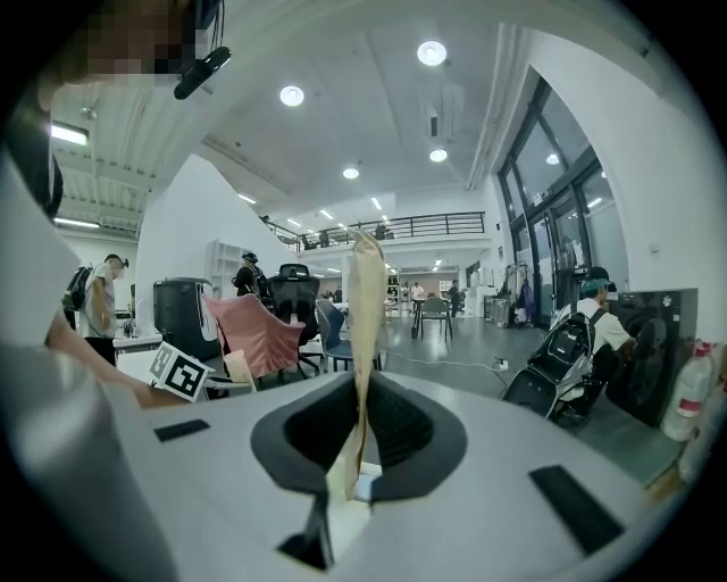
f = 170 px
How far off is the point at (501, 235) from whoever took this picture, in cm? approx. 384.4 cm
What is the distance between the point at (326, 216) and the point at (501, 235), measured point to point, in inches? approx. 271.4 in
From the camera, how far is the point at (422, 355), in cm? approx. 218.0 cm
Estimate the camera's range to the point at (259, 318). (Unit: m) approx. 1.024 m
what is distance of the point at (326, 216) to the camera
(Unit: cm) approx. 753.5 cm
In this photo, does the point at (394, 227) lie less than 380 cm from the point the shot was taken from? nope
